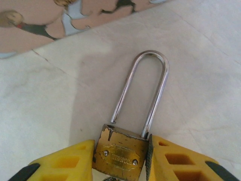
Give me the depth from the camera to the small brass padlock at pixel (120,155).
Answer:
8.3 centimetres
